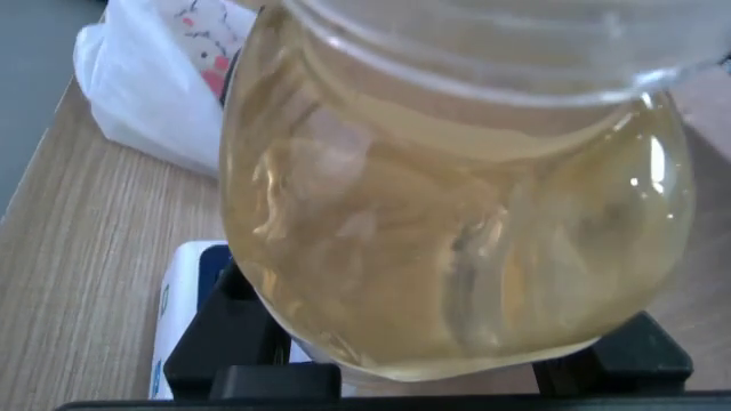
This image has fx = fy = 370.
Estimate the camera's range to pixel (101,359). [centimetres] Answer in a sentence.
In camera coordinates, pixel (101,359) has a depth of 20.2 centimetres.

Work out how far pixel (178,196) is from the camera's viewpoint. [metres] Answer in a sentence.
From the viewpoint of this photo, pixel (178,196) is 0.293 metres away.

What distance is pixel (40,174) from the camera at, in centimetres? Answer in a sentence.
Pixel (40,174) is at a depth of 25.1 centimetres.

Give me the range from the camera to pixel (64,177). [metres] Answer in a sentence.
Pixel (64,177) has a depth from the camera of 0.259 metres.

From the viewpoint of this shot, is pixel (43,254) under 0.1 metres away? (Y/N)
N

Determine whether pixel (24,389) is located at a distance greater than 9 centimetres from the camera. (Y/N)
Y

